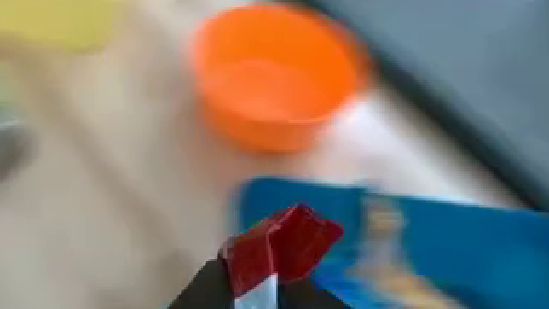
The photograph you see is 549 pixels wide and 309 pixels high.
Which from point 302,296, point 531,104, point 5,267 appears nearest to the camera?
point 302,296

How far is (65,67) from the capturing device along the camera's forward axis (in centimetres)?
40.2

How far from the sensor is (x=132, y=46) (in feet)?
1.419

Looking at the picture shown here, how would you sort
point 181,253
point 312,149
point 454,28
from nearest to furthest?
point 181,253
point 312,149
point 454,28

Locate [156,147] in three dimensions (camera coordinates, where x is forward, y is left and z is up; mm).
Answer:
(373, 81, 5)

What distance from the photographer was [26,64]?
1.298ft

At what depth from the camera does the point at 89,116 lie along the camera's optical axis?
0.377 metres

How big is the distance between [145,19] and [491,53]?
1.916 m

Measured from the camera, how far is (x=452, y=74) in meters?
2.023

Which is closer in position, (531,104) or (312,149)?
(312,149)

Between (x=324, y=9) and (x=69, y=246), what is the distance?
0.996 feet

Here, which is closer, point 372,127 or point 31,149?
point 31,149

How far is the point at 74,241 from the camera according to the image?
1.025 feet

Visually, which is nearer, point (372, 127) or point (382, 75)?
point (372, 127)

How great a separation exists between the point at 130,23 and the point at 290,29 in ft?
0.429

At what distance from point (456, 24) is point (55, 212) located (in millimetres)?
2124

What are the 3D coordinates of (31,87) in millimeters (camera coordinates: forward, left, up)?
(382, 172, 48)

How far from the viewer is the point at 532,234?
0.314 metres

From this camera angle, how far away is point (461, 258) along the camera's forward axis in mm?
327

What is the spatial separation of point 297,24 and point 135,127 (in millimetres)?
143

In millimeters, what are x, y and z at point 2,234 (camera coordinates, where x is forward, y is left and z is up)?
(304, 157, -46)

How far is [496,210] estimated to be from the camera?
31.1 centimetres

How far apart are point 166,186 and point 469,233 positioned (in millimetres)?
181
